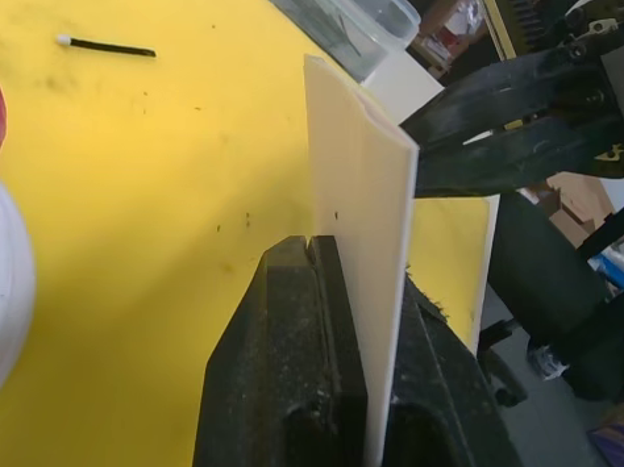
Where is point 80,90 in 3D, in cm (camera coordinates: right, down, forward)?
(-10.1, -6.3, 21.8)

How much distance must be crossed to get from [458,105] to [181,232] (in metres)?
0.124

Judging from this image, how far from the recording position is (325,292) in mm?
73

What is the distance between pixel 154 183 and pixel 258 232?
5.2cm

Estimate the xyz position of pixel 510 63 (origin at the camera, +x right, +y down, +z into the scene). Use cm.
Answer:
(5.1, -4.4, 13.6)

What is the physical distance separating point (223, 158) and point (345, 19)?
216 millimetres

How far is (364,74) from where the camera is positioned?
444 mm

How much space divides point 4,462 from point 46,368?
0.086 feet

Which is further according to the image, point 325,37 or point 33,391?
point 325,37

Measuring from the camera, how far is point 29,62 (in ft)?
0.681

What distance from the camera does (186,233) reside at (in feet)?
0.684

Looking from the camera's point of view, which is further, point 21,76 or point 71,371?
point 21,76

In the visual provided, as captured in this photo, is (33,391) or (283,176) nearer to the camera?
(33,391)

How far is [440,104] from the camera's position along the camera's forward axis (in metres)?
0.125

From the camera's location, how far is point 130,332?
0.167m

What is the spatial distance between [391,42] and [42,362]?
1.210 ft

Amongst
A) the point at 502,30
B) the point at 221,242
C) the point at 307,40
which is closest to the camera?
the point at 502,30

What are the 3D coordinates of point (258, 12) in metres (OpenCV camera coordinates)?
(-0.041, -0.168, 0.385)

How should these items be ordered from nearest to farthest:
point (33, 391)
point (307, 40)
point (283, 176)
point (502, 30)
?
point (33, 391), point (502, 30), point (283, 176), point (307, 40)

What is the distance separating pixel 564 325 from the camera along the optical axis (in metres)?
1.086

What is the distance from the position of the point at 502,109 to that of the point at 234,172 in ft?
0.488

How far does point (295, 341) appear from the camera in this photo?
0.065 metres

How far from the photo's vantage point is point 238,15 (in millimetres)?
362
